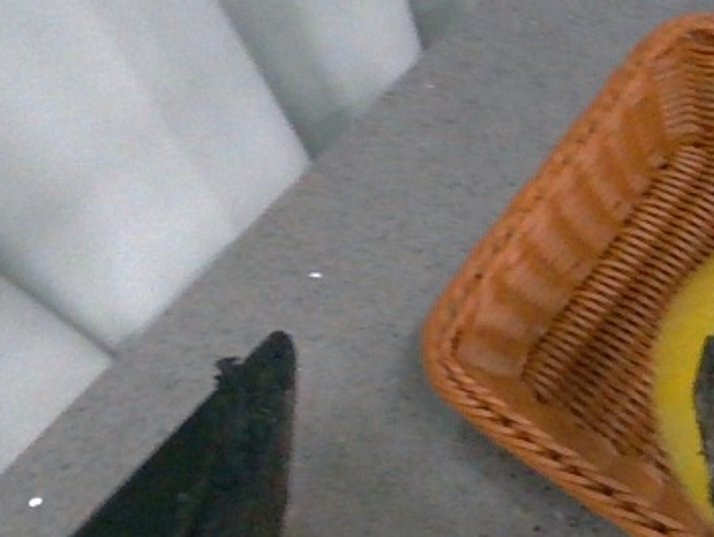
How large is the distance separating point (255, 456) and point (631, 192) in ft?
1.226

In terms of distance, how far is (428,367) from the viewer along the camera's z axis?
34.7cm

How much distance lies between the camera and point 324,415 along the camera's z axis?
1.376 feet

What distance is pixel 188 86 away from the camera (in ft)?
1.321

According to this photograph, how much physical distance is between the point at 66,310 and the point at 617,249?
0.952 feet

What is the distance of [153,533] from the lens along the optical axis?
69 millimetres

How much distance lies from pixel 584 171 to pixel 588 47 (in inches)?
5.50

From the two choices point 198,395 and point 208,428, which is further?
point 198,395

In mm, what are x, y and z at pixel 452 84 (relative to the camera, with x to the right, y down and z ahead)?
(61, -118, 510)

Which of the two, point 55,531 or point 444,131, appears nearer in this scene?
point 55,531

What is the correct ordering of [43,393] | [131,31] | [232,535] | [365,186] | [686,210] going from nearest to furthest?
[232,535], [131,31], [686,210], [43,393], [365,186]

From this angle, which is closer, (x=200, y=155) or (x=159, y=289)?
(x=200, y=155)

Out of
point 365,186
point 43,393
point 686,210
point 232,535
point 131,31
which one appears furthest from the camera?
point 365,186

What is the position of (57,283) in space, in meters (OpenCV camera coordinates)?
(-0.152, 0.007, 0.425)

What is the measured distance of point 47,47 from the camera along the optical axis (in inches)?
13.19

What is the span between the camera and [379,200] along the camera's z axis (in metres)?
0.478

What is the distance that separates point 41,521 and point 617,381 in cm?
29.6

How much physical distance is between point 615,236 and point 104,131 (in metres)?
0.258

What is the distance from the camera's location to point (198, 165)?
17.19 inches

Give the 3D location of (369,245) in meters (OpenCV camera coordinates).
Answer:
(0.007, -0.014, 0.464)

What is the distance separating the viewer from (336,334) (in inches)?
17.37

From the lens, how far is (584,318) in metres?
0.399

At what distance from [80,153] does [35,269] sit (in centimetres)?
6.7
